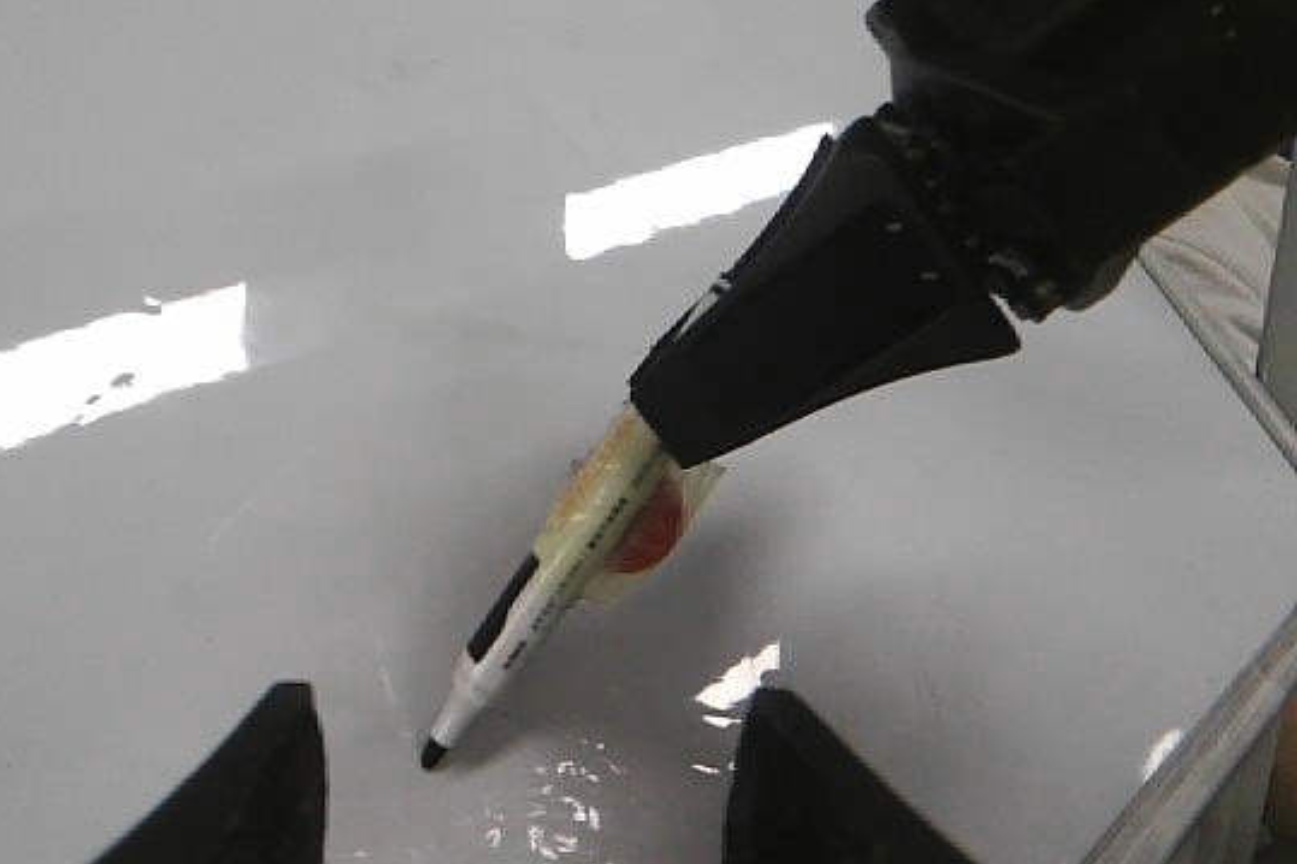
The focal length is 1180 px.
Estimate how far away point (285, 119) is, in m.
0.35
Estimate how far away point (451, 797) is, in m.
0.28
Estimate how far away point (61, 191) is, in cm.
30.5
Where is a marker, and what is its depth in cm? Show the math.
Position in the image: (609, 489)
Opposite edges: (512, 577), (564, 612)
Size in the image = sqrt((564 - 512)^2 + (612 - 577)^2) = 63 px
Physical size ≈ 1.4 cm
Depth = focal length * physical size / size in the image = 1180 * 1.4 / 63 = 26.2 cm
